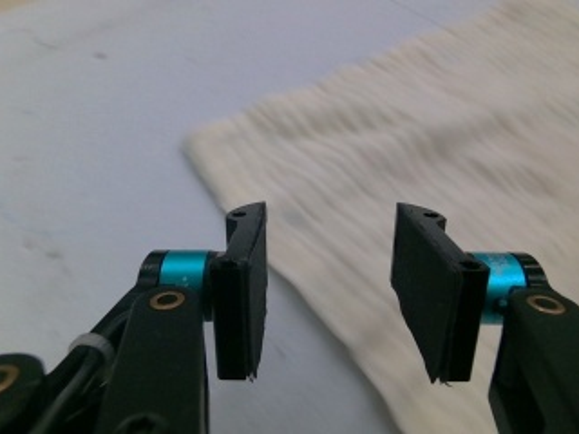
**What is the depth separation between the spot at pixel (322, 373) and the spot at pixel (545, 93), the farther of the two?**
~3.4 inches

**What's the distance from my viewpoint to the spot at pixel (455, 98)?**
~8.9 inches

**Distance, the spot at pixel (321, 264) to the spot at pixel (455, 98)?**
~5.3 inches

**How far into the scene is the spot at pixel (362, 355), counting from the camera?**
~5.8 inches

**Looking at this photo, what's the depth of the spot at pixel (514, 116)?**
~8.6 inches

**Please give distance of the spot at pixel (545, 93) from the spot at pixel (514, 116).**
~1.3 inches

